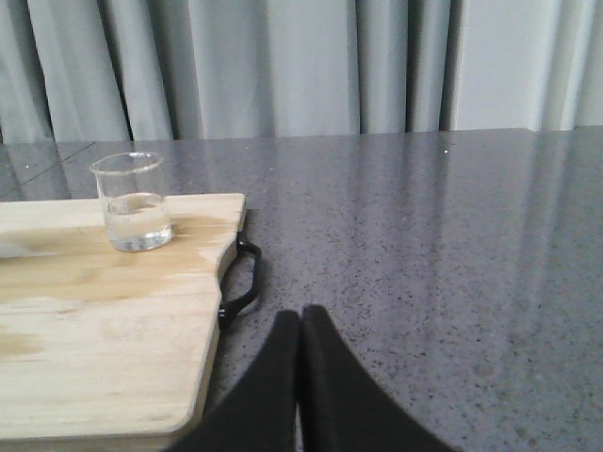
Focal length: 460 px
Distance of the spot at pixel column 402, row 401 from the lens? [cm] Approximately 21.5 centimeters.
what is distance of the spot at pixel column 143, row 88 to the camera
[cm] The camera is 70.2 centimeters from the spot at pixel column 143, row 88.
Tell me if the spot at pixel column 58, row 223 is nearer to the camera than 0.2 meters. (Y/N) N.
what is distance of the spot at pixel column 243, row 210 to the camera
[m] The spot at pixel column 243, row 210 sits about 0.407 meters away.
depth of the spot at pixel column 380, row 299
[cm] I'd estimate 29.5 centimeters.
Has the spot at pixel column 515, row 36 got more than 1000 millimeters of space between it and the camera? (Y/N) N.
